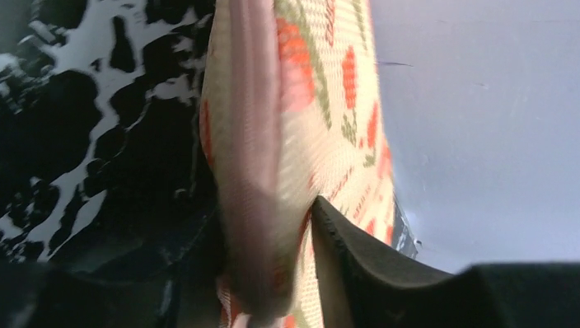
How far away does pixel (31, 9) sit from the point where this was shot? 8.6 centimetres
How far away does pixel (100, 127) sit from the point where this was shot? 11.0 centimetres
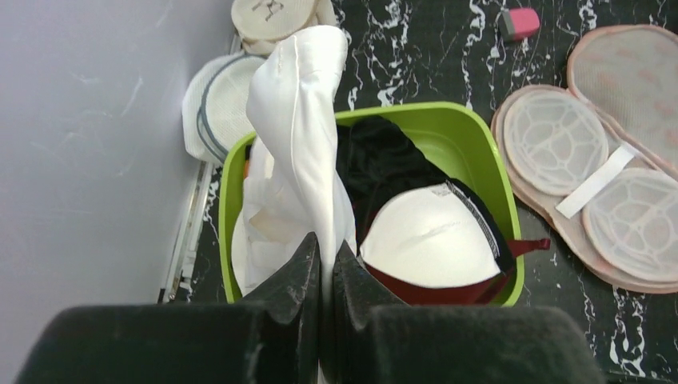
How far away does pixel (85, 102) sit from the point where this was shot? 35.2 centimetres
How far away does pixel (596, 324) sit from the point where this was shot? 43.7 centimetres
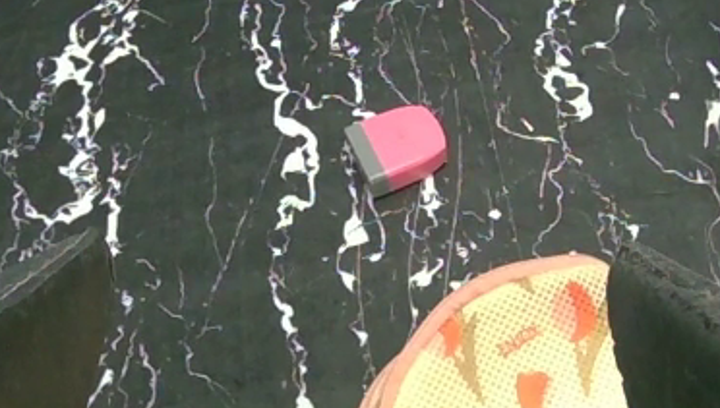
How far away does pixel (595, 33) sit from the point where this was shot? 52.9 centimetres
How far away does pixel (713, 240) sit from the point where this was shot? 44.9 centimetres
